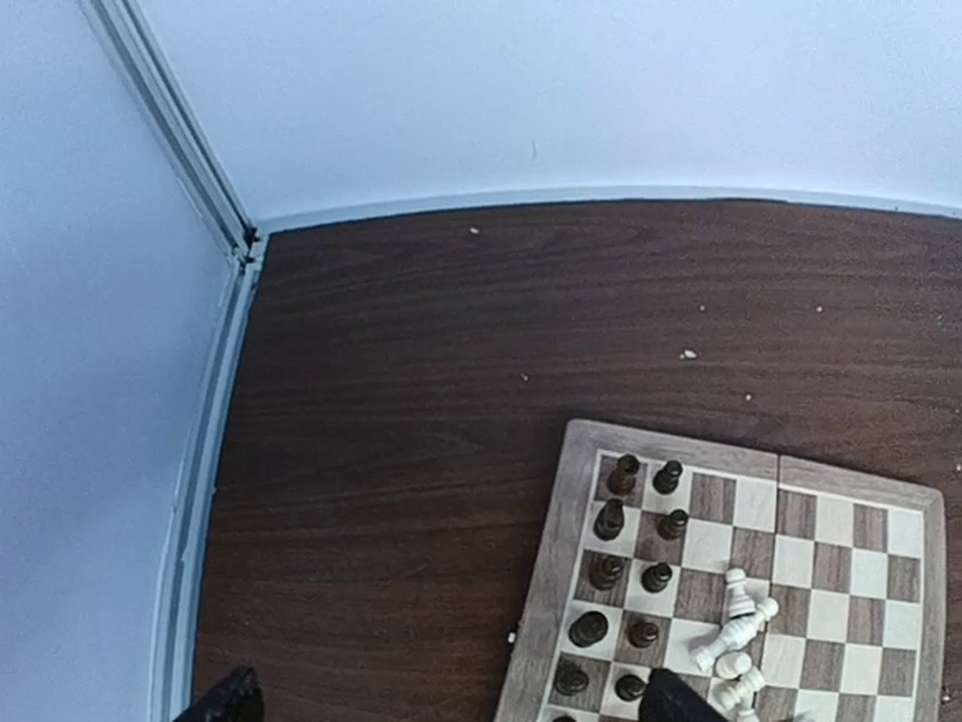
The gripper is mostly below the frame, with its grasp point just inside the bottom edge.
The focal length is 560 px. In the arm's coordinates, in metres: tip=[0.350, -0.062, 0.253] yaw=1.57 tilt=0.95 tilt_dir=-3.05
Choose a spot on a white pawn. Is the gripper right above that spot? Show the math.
White pawn: at (732, 694)
Going straight down, the gripper lands at: (501, 704)
Offset right in the picture ≈ 0.129 m
Offset up in the picture ≈ -0.007 m
Picture right, in the arm's axes = (cos(yaw), sin(yaw)) = (cos(1.57), sin(1.57)) = (0.001, 1.000)
Picture up, in the arm's axes = (-sin(yaw), cos(yaw)) = (-1.000, 0.001)
Move = offset right × picture right + offset up × picture up = 0.129 × (0.001, 1.000) + (-0.007) × (-1.000, 0.001) = (0.007, 0.129) m
Target = tip + move = (0.350, -0.062) + (0.007, 0.129) = (0.357, 0.067) m
Length of the move = √(0.007² + 0.129²) = 0.129 m
Lined up (within 0.02 m)? 0.129 ≥ 0.02, so no
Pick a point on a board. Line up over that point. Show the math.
Board: at (841, 545)
Going straight down, the gripper lands at: (501, 704)
Offset right in the picture ≈ 0.221 m
Offset up in the picture ≈ 0.071 m
Picture right, in the arm's axes = (cos(yaw), sin(yaw)) = (cos(1.57), sin(1.57)) = (0.001, 1.000)
Picture up, in the arm's axes = (-sin(yaw), cos(yaw)) = (-1.000, 0.001)
Move = offset right × picture right + offset up × picture up = 0.221 × (0.001, 1.000) + 0.071 × (-1.000, 0.001) = (-0.071, 0.221) m
Target = tip + move = (0.350, -0.062) + (-0.071, 0.221) = (0.279, 0.159) m
Length of the move = √((-0.071)² + 0.221²) = 0.232 m
Lined up before moving (within 0.02 m)? 0.232 ≥ 0.02, so no
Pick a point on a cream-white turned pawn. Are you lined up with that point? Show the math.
Cream-white turned pawn: at (739, 603)
Going straight down, the gripper lands at: (501, 704)
Offset right in the picture ≈ 0.137 m
Offset up in the picture ≈ 0.044 m
Picture right, in the arm's axes = (cos(yaw), sin(yaw)) = (cos(1.57), sin(1.57)) = (0.001, 1.000)
Picture up, in the arm's axes = (-sin(yaw), cos(yaw)) = (-1.000, 0.001)
Move = offset right × picture right + offset up × picture up = 0.137 × (0.001, 1.000) + 0.044 × (-1.000, 0.001) = (-0.044, 0.137) m
Target = tip + move = (0.350, -0.062) + (-0.044, 0.137) = (0.306, 0.075) m
Length of the move = √((-0.044)² + 0.137²) = 0.144 m
Lined up (within 0.02 m)? 0.144 ≥ 0.02, so no
